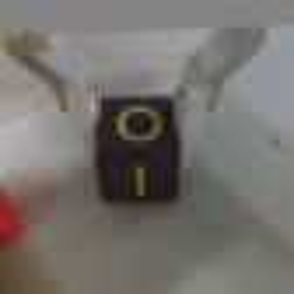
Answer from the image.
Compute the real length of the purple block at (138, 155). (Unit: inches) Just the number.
1.9
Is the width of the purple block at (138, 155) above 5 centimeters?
No.
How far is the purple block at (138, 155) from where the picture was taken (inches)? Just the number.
6.2
